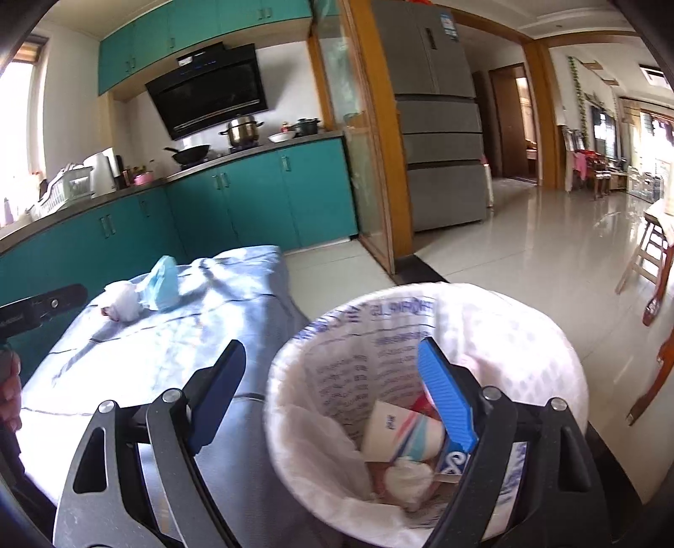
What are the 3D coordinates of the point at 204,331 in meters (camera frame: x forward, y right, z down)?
(0.280, -0.156, 0.070)

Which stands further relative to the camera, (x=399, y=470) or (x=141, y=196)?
(x=141, y=196)

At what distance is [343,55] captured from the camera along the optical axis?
1.101 meters

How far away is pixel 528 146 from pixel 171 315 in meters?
5.671

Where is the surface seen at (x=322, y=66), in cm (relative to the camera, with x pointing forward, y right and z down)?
(162.5, -9.7, -168.5)

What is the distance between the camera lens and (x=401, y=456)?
0.223 m

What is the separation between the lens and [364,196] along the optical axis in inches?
60.27

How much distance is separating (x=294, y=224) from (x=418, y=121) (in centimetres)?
111.9

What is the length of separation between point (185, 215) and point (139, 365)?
167.2cm

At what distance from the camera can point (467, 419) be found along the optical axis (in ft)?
0.209

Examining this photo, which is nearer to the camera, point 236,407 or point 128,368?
point 236,407

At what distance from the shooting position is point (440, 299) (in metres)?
0.302

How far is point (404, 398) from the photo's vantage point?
325 mm

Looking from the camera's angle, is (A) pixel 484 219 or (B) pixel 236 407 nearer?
(B) pixel 236 407

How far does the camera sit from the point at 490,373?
272 millimetres

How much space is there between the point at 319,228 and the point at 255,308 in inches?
61.60

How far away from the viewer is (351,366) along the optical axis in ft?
0.982

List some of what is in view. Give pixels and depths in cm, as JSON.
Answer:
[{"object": "tiled floor", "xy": [527, 261], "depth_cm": 121.4}, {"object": "blue cloth", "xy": [177, 337], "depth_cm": 27.4}, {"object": "bin liner", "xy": [506, 333], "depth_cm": 24.7}]
